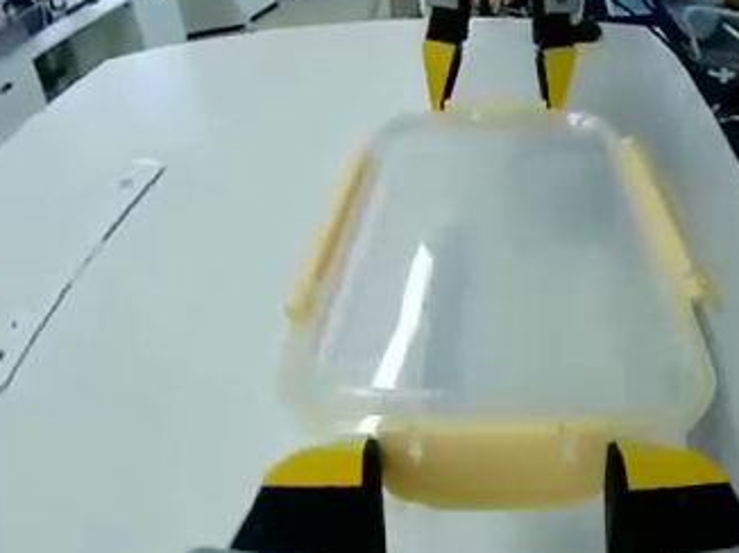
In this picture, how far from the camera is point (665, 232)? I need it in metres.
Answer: Roughly 0.175 metres
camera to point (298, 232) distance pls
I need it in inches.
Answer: Roughly 14.3 inches
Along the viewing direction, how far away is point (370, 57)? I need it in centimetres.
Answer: Roughly 60.0 centimetres
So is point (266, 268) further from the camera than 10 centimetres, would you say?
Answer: Yes
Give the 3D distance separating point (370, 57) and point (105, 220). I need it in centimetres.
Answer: Roughly 39.8 centimetres
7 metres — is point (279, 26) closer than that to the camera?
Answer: Yes
